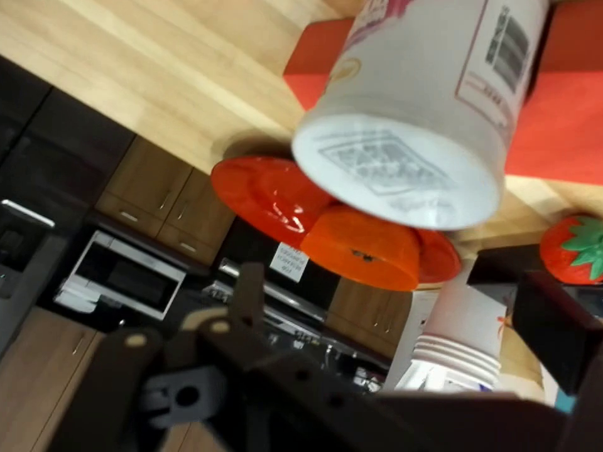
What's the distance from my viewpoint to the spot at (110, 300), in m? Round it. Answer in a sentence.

The camera sees the spot at (110, 300) at a depth of 2.89 meters.

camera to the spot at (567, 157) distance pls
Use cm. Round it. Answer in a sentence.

The camera is separated from the spot at (567, 157) by 21 centimeters.

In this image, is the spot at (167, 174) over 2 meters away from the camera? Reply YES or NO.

YES

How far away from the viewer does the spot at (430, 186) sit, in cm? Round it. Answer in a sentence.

The spot at (430, 186) appears at a camera distance of 17 centimeters.

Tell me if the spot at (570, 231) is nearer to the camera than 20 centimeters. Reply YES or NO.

NO

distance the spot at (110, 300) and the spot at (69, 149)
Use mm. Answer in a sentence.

The distance of the spot at (110, 300) from the spot at (69, 149) is about 944 millimeters.

